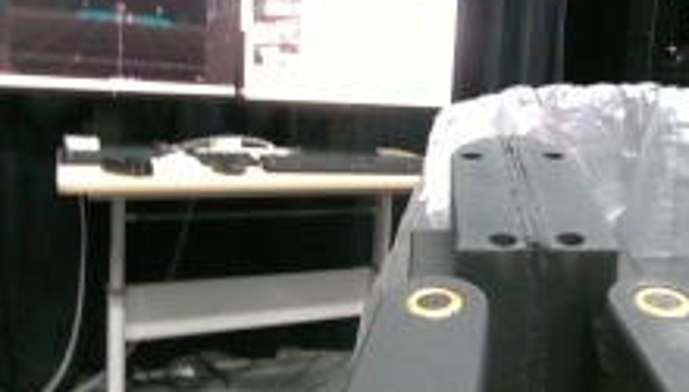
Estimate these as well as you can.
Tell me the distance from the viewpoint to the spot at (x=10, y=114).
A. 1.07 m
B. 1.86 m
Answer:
B. 1.86 m
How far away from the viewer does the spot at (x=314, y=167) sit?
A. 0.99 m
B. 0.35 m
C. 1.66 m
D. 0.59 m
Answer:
C. 1.66 m
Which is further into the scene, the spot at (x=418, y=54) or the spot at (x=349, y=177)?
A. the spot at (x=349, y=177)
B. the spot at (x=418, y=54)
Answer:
B. the spot at (x=418, y=54)
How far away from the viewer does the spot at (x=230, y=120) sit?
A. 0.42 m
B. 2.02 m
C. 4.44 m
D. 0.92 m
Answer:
B. 2.02 m
